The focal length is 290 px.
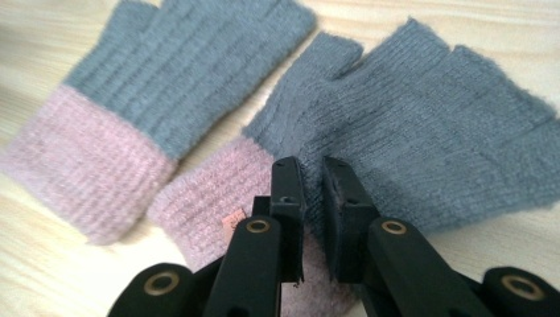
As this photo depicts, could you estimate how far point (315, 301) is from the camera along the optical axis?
0.08 meters

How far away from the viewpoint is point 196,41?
0.15m

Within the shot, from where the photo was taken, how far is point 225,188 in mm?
97

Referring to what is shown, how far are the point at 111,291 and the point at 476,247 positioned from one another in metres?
0.15

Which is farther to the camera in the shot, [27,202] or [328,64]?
[27,202]

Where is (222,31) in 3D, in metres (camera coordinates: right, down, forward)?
(-0.030, -0.067, 0.149)

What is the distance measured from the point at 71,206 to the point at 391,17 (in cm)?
17.5

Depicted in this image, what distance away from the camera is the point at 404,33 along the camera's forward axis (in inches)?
4.50

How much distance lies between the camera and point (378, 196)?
0.09 m

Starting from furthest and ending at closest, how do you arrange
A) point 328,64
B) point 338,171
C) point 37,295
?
point 37,295, point 328,64, point 338,171

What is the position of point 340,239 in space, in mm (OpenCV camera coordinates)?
(15, 20, 69)

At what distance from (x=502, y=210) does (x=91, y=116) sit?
0.17 m

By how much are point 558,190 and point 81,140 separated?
0.615 feet

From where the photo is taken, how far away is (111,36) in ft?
0.54

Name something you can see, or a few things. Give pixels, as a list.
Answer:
- small orange tag (233, 223)

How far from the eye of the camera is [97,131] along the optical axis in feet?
0.45

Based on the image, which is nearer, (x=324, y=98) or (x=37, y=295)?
(x=324, y=98)

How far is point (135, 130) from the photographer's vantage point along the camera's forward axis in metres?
0.14
